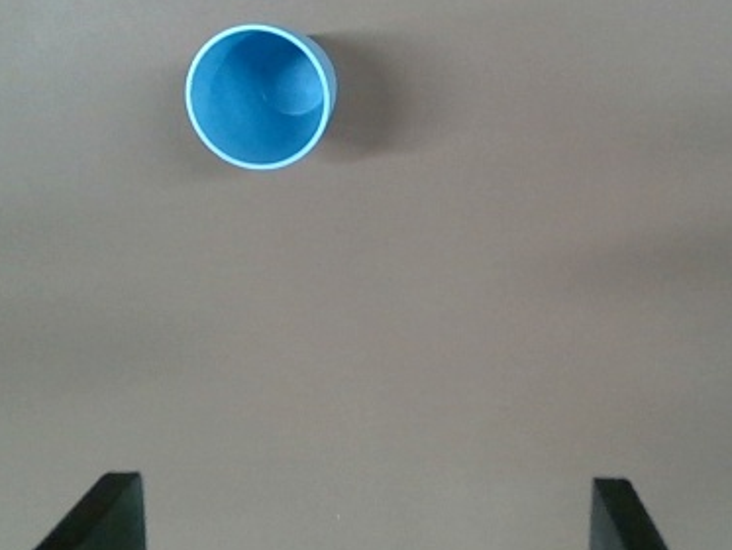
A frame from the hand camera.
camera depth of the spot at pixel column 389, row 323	56 centimetres
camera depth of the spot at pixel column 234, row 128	45 centimetres
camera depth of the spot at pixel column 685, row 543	61 centimetres
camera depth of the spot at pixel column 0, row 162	55 centimetres
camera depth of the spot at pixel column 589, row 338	55 centimetres
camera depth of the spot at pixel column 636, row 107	49 centimetres
